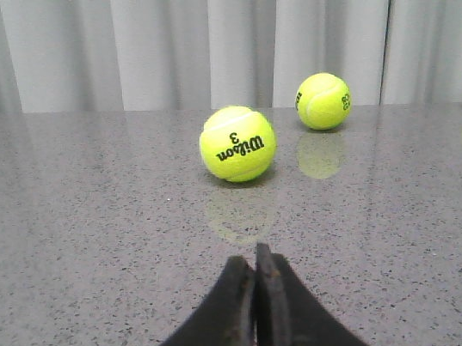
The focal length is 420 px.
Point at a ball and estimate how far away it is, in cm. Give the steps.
Pixel: (238, 142)
Edge pixels: (202, 131), (273, 157)
Size in pixels = √((273 - 202)² + (157 - 131)²) = 76 px
Physical size ≈ 6.8 cm
Distance = focal length · physical size / size in pixels = 420 · 6.8 / 76 = 37.6 cm
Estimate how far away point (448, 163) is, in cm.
42.0
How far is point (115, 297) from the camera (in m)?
0.252
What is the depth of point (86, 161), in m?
0.474
